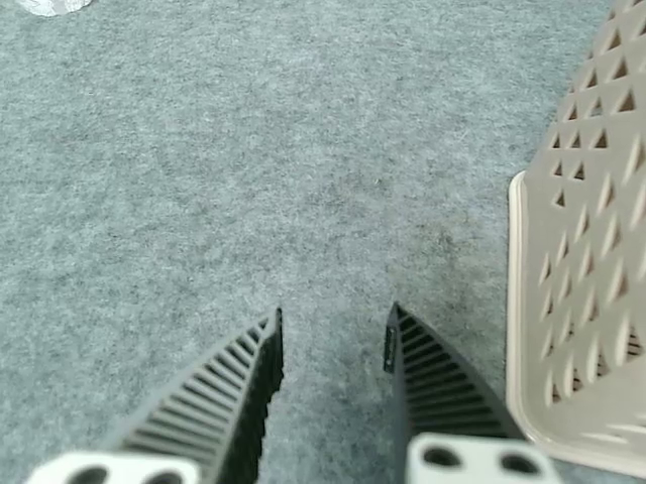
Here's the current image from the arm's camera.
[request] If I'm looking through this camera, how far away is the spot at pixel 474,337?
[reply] 0.181 m
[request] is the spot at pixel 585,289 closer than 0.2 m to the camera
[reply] yes
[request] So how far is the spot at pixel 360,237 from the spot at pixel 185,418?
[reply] 0.125 m
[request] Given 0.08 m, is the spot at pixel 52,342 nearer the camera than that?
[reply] no
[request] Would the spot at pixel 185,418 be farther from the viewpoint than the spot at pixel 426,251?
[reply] no
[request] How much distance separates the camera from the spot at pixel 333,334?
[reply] 0.177 m
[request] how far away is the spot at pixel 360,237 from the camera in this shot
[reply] 0.198 m
